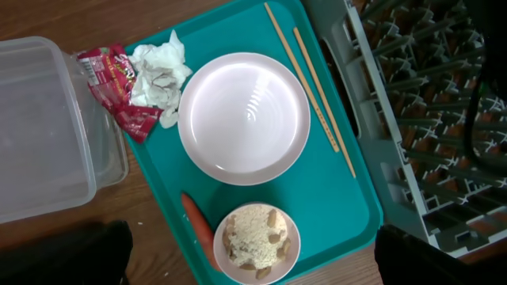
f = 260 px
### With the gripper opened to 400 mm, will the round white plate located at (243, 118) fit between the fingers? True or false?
True

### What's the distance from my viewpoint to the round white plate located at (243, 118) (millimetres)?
Approx. 378 mm

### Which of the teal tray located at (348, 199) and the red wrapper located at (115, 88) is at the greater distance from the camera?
The teal tray

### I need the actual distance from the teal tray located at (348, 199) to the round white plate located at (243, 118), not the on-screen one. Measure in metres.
Approx. 0.206 m

